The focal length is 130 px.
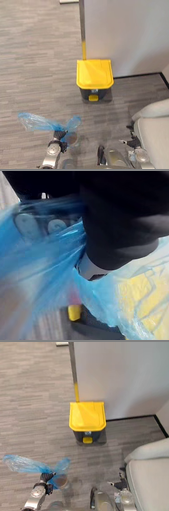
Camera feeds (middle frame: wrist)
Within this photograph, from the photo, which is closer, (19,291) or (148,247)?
(148,247)

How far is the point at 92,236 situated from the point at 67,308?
79.4cm

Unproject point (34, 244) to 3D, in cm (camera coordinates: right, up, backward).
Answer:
(-4.2, 0.9, -11.0)

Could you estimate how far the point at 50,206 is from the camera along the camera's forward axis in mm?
87

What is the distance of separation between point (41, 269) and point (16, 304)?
0.08m

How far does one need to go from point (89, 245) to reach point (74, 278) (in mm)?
69

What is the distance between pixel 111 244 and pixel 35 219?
65mm

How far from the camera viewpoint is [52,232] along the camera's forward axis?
0.342 ft

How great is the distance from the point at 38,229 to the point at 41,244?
0.01 metres

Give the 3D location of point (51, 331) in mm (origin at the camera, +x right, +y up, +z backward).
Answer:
(-176, -408, -700)

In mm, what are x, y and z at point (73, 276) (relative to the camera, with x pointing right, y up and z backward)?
(-11, -22, -132)

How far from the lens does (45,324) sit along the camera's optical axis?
0.68m

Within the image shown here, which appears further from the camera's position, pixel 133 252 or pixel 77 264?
pixel 77 264

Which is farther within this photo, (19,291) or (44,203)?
(19,291)

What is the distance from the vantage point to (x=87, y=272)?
0.328ft

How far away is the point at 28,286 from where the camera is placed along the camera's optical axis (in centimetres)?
13.3

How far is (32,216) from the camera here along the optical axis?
0.10 metres

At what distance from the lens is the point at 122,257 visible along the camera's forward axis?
6.8cm

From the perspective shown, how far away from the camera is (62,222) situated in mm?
95

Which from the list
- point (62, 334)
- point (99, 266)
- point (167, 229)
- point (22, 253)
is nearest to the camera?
point (167, 229)

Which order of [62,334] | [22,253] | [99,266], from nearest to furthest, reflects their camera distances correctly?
1. [99,266]
2. [22,253]
3. [62,334]

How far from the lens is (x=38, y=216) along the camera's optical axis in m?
0.10

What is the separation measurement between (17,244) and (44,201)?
0.05m
